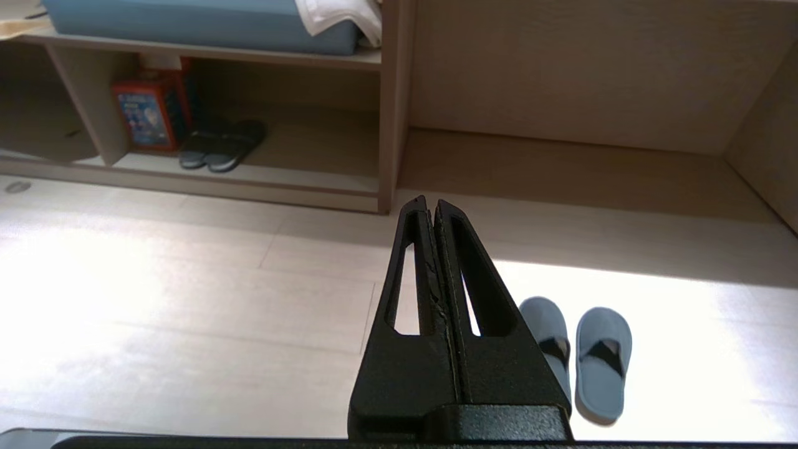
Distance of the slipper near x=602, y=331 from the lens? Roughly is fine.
83 cm
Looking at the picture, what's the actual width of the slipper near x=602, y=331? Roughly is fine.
10 cm
